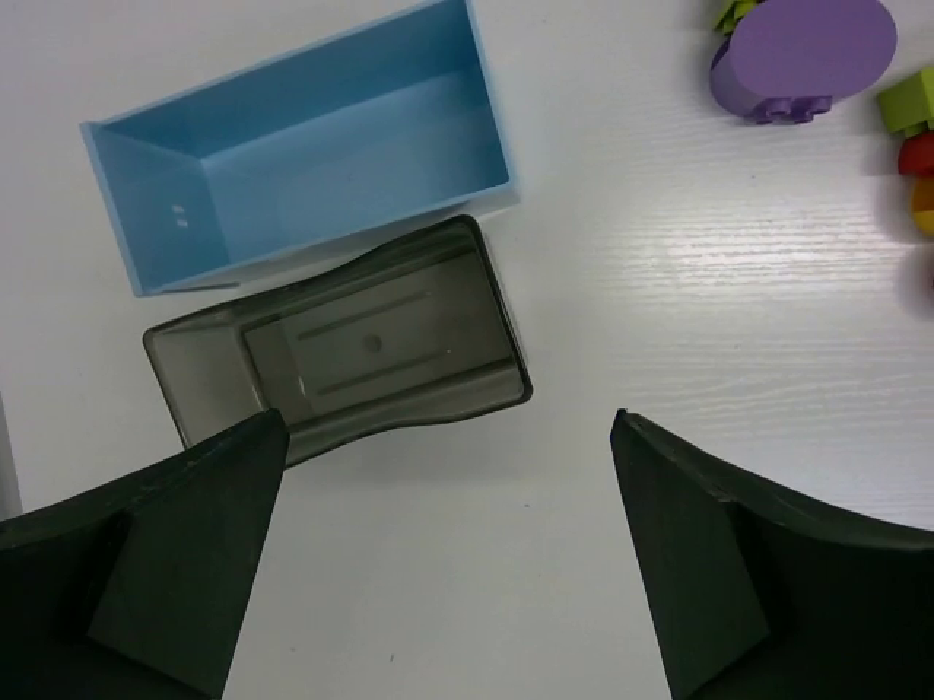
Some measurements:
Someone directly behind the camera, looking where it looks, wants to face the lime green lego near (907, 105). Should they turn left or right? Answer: right
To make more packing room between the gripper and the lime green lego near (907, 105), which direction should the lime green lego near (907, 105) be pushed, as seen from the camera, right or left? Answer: right
